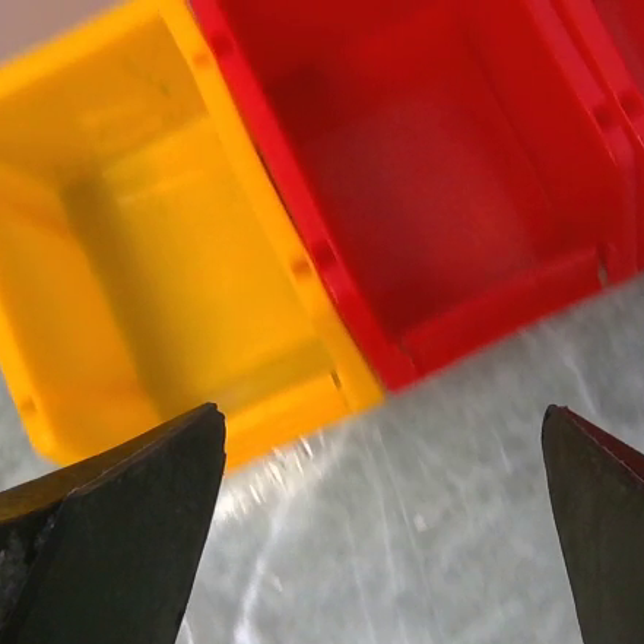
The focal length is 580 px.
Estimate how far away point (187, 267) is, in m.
0.282
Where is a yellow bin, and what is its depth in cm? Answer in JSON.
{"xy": [139, 273], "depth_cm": 28.3}
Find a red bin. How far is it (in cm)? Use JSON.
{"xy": [447, 152], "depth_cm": 28.1}
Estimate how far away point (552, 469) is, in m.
0.139
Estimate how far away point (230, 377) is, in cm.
27.9
